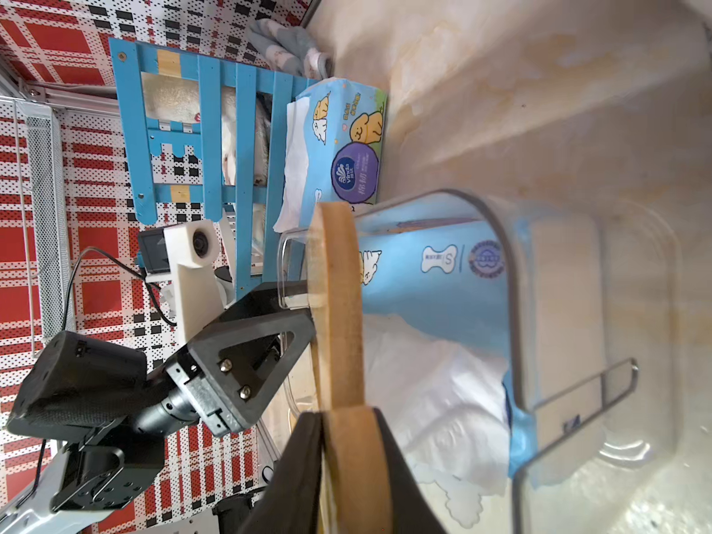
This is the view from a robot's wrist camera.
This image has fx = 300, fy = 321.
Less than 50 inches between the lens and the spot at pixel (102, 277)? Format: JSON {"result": true}
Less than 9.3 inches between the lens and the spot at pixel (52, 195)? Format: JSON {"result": false}
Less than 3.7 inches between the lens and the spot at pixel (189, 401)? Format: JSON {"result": false}
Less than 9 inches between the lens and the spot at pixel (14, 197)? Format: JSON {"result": false}
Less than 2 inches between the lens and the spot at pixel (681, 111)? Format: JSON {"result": false}
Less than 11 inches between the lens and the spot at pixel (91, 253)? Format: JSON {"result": false}
